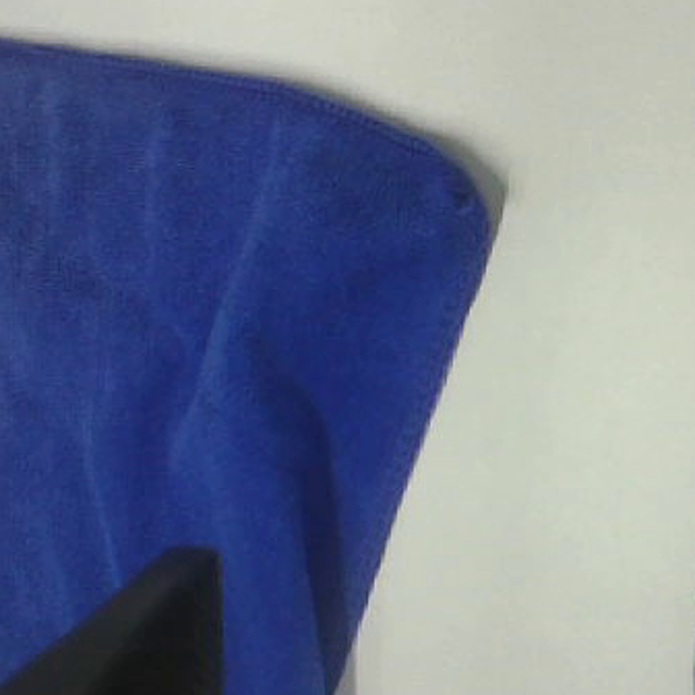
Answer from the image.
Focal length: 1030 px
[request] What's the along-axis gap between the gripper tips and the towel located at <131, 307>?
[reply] 18.5 centimeters ahead.
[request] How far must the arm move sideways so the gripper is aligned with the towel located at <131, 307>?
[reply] Just about 9.1 centimeters left.
